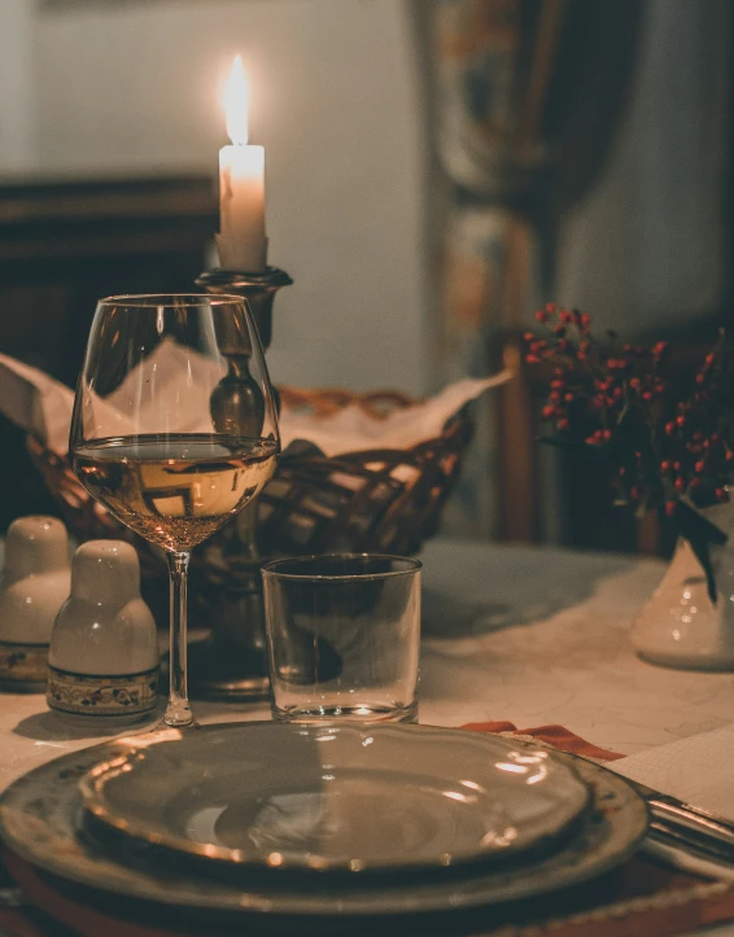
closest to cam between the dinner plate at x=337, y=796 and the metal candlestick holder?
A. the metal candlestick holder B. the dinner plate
B
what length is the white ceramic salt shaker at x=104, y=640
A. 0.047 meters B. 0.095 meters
B
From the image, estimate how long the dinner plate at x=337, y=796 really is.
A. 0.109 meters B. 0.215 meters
B
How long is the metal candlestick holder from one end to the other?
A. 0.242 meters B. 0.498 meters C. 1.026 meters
A
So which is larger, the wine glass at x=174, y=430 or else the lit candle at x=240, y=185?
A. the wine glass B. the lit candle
A
